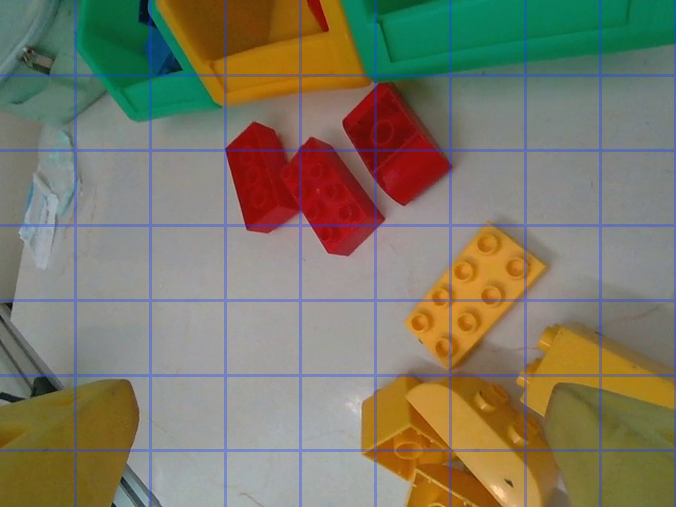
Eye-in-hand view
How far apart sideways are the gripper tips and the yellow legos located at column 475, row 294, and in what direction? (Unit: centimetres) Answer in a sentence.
The left-right offset of the yellow legos located at column 475, row 294 with respect to the end effector is 6.0 centimetres right.
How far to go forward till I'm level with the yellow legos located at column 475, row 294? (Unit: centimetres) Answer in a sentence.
Looking down the gripper's axis, the fingertips are behind the yellow legos located at column 475, row 294 by 8.8 centimetres.
